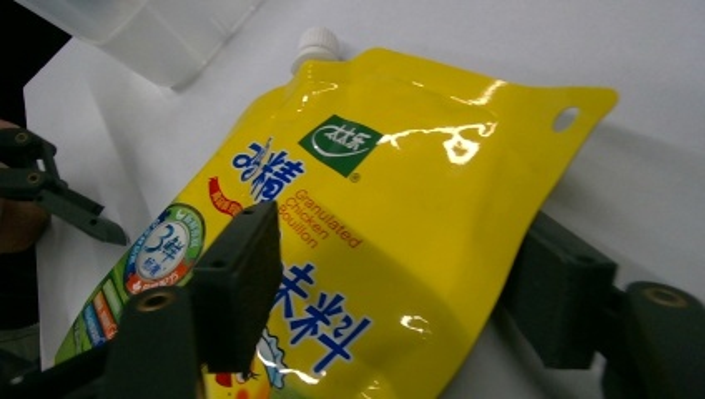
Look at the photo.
From where this photo was taken, how far away is the spot at column 379, row 343? Tell me briefly.
Answer:
Around 0.107 m.
How far away does the spot at column 675, row 258 sit from the point where this was shot? Answer in a sentence.
Answer:
I'd estimate 0.089 m.
The spot at column 689, row 276 is less than 0.05 m from camera, true?
Answer:
No.
What distance separates the spot at column 351, row 112 from the camera? Tell me briefly.
Answer:
0.144 m.
Which one is closer to the lens, the spot at column 213, row 211 or the spot at column 554, row 210, in this image? Answer in a sentence.
Answer:
The spot at column 554, row 210 is closer.
